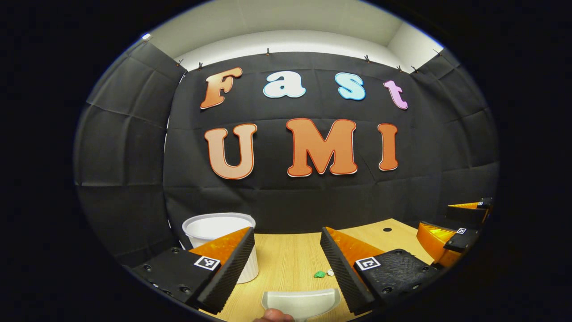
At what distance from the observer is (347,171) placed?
2.068 feet

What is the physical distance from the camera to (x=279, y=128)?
64.7 centimetres

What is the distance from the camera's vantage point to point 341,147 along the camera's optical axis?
63.3 centimetres

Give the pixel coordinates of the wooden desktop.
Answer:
[286,248]

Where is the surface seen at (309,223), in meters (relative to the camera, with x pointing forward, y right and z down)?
(0.626, 0.115, 0.326)

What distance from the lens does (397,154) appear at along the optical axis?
64.3 centimetres

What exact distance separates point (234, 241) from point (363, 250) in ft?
0.330

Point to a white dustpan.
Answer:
[301,302]

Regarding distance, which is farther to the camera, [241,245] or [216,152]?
[216,152]

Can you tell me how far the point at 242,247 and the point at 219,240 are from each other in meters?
0.021

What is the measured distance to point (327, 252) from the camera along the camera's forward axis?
0.095 meters

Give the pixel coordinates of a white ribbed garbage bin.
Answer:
(219,228)

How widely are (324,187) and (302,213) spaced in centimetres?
17.2

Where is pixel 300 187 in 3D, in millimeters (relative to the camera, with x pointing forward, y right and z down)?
(628, 69, 122)

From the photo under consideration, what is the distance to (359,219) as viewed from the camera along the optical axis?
0.626 meters

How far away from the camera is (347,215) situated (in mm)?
624

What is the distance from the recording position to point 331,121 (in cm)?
65.1

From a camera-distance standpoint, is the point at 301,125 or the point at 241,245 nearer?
the point at 241,245
